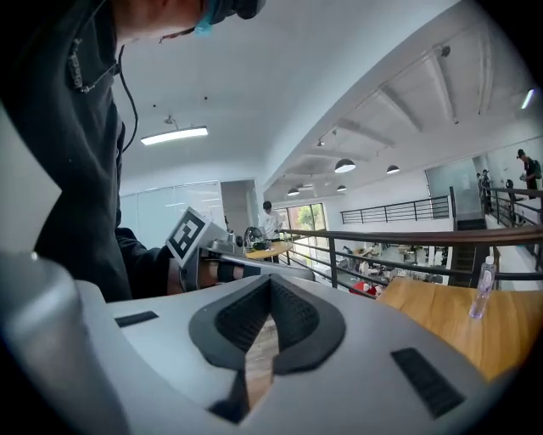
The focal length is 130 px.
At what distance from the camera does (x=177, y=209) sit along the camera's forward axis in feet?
8.708

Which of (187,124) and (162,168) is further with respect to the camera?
(162,168)

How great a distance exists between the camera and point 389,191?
4.892m

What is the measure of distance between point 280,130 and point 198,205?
241.3cm

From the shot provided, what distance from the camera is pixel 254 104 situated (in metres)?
2.229

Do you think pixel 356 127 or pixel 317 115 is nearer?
pixel 317 115

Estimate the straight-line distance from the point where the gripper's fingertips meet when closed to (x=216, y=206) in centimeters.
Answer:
315.3

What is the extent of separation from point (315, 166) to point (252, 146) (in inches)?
139.53

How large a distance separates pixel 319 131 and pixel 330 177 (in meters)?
6.011

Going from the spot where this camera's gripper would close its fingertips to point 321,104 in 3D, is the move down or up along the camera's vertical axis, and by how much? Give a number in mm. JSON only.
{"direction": "up", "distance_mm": 1170}

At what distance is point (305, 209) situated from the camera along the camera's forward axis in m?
7.535

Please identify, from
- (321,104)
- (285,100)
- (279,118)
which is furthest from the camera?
(279,118)

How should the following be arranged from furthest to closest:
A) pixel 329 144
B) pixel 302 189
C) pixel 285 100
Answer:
pixel 302 189
pixel 329 144
pixel 285 100

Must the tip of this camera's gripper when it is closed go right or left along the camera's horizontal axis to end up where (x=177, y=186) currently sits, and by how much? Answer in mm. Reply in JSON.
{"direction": "left", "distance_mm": 2296}

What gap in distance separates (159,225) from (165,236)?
0.309m

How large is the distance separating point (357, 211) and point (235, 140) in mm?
7237

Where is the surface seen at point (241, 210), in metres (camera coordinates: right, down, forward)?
(-1.385, -0.144, 5.670)

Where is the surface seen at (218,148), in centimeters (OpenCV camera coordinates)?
(-142.3, -172.8, 304.8)

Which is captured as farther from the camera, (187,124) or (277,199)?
(277,199)

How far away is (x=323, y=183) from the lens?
6542mm

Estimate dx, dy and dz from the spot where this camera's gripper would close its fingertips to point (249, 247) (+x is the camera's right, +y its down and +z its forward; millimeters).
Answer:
(-379, 538, 2053)

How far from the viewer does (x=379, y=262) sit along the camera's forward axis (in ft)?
2.682

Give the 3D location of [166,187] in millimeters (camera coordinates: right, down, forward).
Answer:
(-2567, -636, 2582)

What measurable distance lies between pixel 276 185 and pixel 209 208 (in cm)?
385.6

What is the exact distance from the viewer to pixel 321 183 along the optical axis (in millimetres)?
6538

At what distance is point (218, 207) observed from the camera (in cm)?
297.1

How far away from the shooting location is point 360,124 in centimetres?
311.8
